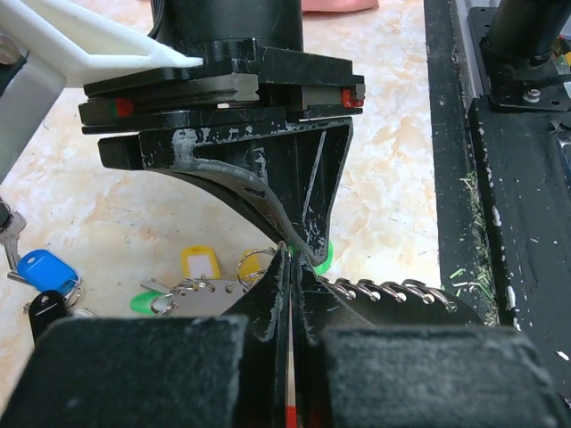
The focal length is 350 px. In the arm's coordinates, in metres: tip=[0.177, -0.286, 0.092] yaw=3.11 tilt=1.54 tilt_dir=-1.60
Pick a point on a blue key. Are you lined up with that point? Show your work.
Blue key: pixel (40, 267)
Spot straight below the gripper: (303, 327)
Offset right in the picture ≈ -0.177 m
Offset up in the picture ≈ 0.037 m
Picture right, in the arm's axes = (cos(yaw), sin(yaw)) = (cos(3.11), sin(3.11)) = (-1.000, 0.032)
Picture up, in the arm's axes = (-sin(yaw), cos(yaw)) = (-0.032, -1.000)
Move = offset right * picture right + offset up * picture up = -0.177 * (-1.000, 0.032) + 0.037 * (-0.032, -1.000) = (0.176, -0.043) m
Target = tip + move = (0.177, -0.286) + (0.176, -0.043) = (0.353, -0.329) m
Length of the move = sqrt(0.176^2 + (-0.043)^2) = 0.181 m
Lined up (within 0.02 m)? 0.181 >= 0.02, so no
